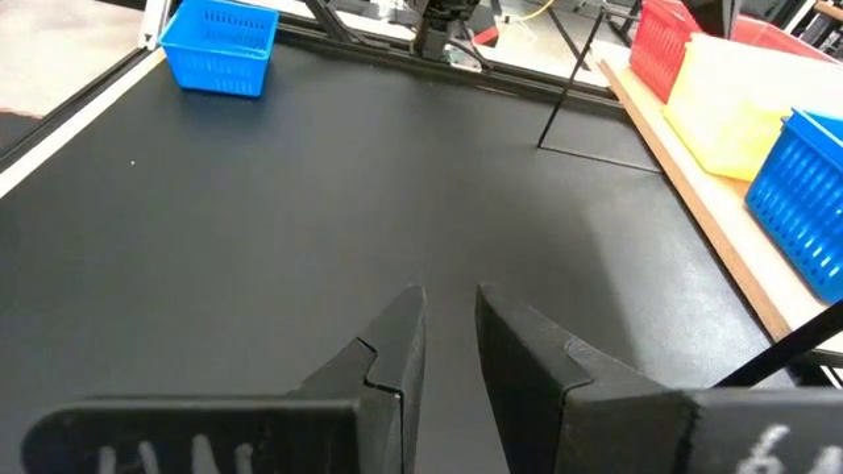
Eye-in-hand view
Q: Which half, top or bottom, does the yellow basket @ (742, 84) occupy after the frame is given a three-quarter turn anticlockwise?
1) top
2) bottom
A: 2) bottom
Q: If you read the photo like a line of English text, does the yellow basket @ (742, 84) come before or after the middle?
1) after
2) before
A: 1) after
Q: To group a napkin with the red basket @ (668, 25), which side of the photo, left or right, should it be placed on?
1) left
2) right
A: 2) right
